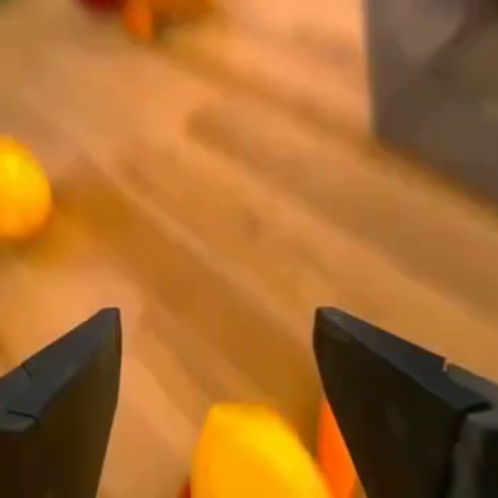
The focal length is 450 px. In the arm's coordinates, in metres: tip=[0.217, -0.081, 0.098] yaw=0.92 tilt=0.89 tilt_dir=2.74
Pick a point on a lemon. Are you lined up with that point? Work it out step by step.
Lemon: at (248, 450)
Spot straight below the gripper: (276, 402)
Error right in the picture ≈ -0.008 m
Error up in the picture ≈ -0.022 m
Picture right, in the arm's axes = (cos(yaw), sin(yaw)) = (cos(0.92), sin(0.92)) = (0.606, 0.796)
Picture up, in the arm's axes = (-sin(yaw), cos(yaw)) = (-0.796, 0.606)
Move = error right * picture right + error up * picture up = -0.008 * (0.606, 0.796) + (-0.022) * (-0.796, 0.606) = (0.013, -0.020) m
New position = tip + move = (0.217, -0.081) + (0.013, -0.020) = (0.230, -0.101) m
Length of the move = sqrt(0.013^2 + (-0.020)^2) = 0.024 m
Lined up (within 0.02 m)? 0.024 >= 0.02, so no
